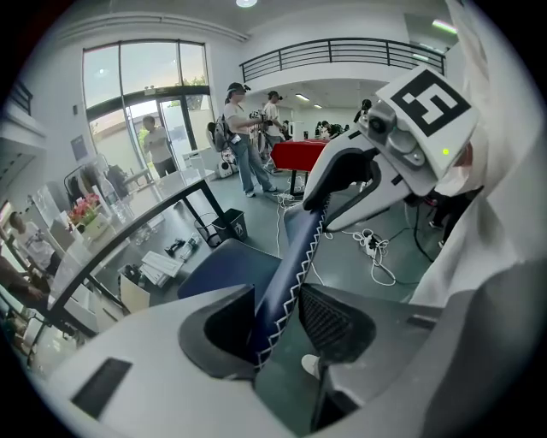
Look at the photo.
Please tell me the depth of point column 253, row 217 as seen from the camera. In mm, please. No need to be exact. Approximately 1565 mm
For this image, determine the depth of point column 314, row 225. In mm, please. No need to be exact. Approximately 142 mm
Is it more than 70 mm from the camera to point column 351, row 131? Yes
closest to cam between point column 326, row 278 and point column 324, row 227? Point column 324, row 227
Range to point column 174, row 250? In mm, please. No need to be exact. Approximately 1201 mm
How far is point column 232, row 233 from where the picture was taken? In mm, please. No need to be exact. Approximately 960 mm
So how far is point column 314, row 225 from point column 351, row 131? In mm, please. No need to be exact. Approximately 119 mm
